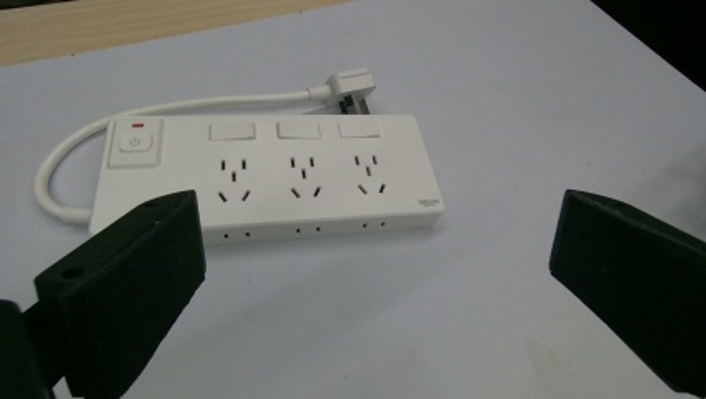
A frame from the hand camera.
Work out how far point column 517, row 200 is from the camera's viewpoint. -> about 288 millimeters
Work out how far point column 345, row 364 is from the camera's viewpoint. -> about 209 millimeters
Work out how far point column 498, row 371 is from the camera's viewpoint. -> about 222 millimeters
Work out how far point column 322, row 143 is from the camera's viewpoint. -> about 251 millimeters
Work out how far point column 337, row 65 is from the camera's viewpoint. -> about 330 millimeters
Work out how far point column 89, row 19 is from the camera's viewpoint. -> about 333 millimeters
